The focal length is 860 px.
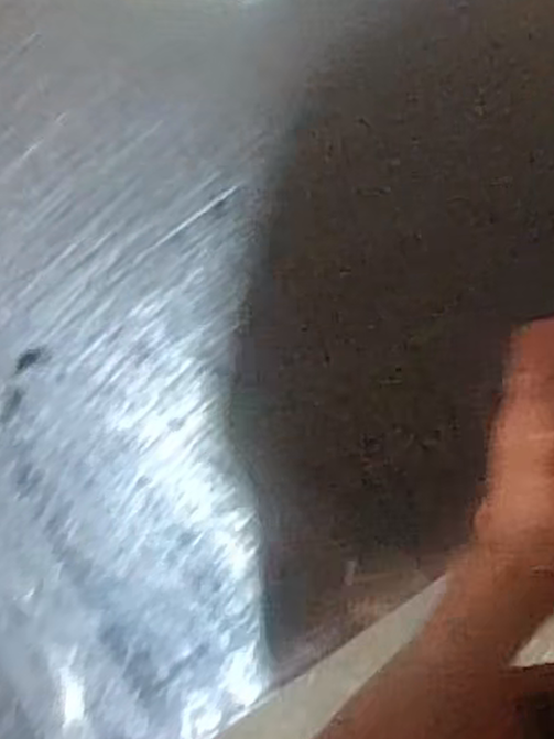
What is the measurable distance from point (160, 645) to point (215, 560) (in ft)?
0.224

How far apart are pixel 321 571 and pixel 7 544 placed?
0.700 feet

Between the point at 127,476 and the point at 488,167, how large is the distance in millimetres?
324

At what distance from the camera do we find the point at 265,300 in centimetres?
58.3

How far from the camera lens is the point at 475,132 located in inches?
22.90

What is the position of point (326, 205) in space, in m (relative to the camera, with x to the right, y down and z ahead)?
(0.035, -0.113, 0.588)

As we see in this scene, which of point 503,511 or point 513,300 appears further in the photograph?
point 513,300

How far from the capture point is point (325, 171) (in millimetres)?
585

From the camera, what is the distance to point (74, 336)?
608 mm

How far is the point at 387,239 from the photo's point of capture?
59.5 centimetres

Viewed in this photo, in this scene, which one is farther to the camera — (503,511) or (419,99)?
(419,99)

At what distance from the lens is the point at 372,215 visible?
593 millimetres

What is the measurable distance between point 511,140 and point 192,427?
0.294m

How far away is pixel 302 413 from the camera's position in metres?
0.584

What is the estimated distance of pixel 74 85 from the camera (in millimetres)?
612

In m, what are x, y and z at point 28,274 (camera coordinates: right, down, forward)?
(-0.168, -0.066, 0.619)

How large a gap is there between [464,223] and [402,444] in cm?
16.2

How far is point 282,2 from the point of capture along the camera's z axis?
560 millimetres

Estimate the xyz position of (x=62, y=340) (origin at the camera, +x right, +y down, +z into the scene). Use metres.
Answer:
(-0.143, -0.021, 0.612)

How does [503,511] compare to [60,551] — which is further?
[60,551]

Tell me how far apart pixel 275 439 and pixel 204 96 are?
235 millimetres
